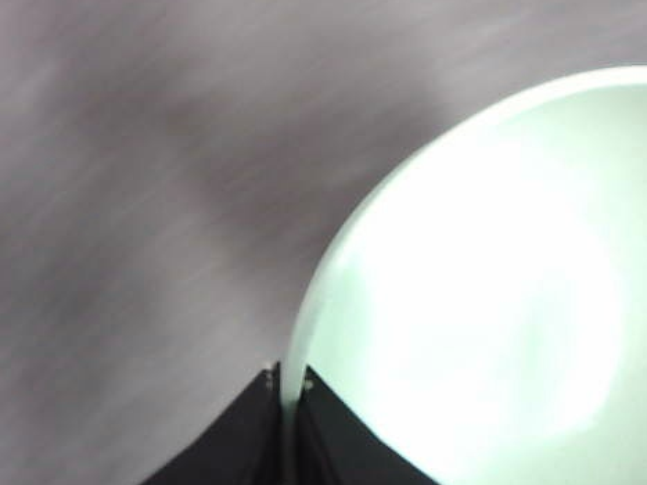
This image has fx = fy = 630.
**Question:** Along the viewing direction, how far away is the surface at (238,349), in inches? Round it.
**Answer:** It's 12 in away.

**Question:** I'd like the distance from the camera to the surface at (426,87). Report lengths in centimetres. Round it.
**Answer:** Around 36 cm.

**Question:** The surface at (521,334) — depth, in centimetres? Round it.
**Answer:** It's 17 cm away.

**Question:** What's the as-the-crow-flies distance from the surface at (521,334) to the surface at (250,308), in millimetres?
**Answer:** Somewhere around 166 mm.

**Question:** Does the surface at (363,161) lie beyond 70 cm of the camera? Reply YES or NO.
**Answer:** NO

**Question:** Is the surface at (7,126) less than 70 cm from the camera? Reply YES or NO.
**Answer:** YES

